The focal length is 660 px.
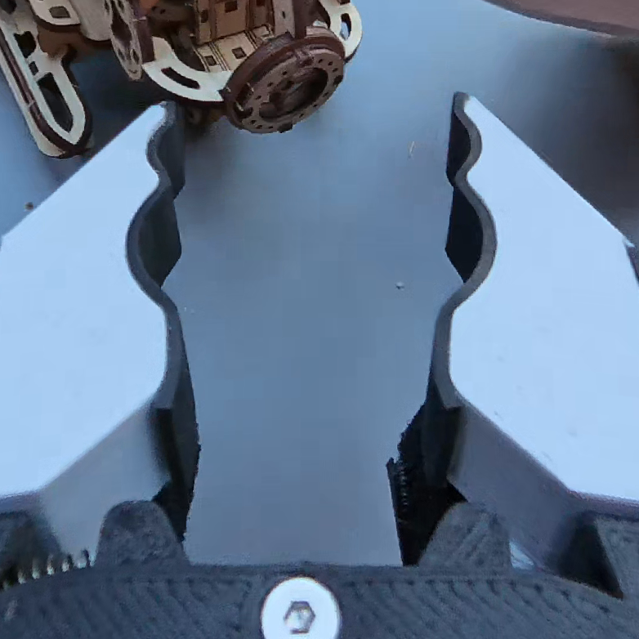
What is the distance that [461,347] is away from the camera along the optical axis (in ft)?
0.262

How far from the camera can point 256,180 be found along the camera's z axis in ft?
0.622

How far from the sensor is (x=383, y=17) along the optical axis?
22.2 cm

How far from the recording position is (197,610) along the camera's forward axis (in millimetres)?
58

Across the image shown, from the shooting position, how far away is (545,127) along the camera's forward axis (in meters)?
0.221

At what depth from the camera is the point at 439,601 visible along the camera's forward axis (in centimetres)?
5.8

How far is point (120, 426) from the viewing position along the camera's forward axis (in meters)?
0.073

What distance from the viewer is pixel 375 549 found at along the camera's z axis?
167 millimetres
